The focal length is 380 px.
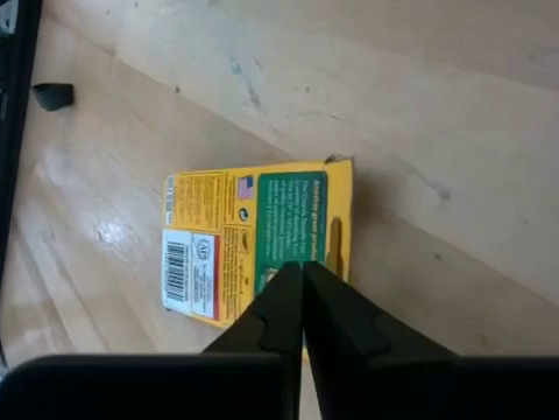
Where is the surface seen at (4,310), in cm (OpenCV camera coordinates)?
(-37.4, 13.6, 48.6)

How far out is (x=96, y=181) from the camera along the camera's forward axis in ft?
0.934

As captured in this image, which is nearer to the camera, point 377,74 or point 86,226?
point 377,74

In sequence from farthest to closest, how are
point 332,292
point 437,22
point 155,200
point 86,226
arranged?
point 86,226 → point 155,200 → point 437,22 → point 332,292

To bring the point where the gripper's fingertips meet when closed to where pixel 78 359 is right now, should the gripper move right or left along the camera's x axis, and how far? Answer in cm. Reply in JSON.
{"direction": "left", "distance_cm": 2.4}

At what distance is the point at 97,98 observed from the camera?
0.938 feet

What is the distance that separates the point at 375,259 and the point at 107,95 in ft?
0.786

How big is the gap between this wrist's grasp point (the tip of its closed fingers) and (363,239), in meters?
0.032

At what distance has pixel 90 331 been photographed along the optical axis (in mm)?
290

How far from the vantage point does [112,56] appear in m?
0.267

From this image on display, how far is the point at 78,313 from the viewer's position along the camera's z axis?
0.308 m

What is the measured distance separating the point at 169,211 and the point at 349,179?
0.093 meters

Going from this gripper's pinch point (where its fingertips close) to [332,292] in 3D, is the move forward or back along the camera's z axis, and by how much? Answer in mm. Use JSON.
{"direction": "back", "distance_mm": 27}

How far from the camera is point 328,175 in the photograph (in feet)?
0.380

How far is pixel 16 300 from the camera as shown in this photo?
0.442 metres

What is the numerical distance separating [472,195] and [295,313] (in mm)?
66

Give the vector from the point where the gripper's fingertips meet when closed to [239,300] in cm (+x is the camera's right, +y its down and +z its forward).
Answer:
(-2.1, 1.4, 2.8)

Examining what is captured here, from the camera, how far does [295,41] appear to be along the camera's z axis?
0.152 metres

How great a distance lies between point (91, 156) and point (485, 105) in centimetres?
27.9

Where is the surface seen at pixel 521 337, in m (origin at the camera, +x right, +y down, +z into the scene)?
(0.062, 0.033, 0.099)

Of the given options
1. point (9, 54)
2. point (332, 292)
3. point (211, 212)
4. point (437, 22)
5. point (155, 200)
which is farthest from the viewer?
point (9, 54)

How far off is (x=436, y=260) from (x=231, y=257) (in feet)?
0.230

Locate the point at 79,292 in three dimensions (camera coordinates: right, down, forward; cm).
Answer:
(-16.8, 6.9, 30.6)

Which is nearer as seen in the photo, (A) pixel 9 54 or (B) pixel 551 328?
(B) pixel 551 328

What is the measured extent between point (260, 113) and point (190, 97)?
57mm

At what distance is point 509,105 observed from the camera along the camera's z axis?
102 mm
